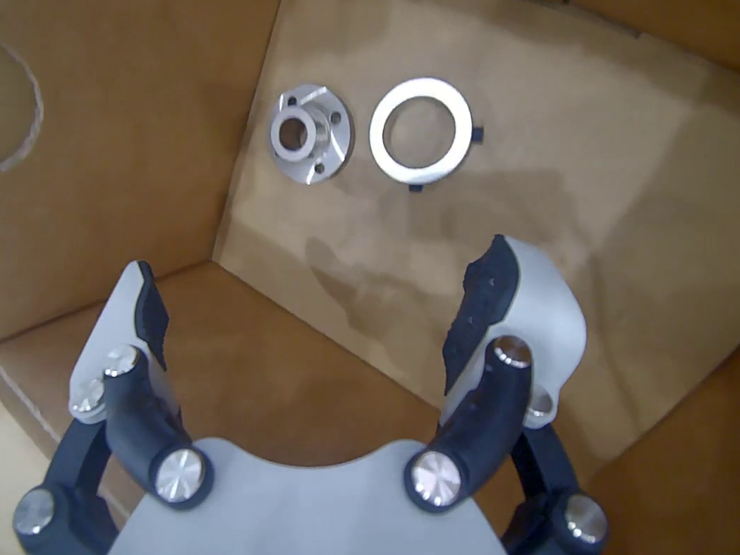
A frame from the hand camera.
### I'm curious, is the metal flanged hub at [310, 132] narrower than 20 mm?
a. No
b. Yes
a. No

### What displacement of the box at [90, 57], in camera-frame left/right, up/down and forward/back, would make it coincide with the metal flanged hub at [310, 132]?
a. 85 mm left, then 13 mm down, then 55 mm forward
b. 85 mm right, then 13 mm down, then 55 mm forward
b. 85 mm right, then 13 mm down, then 55 mm forward

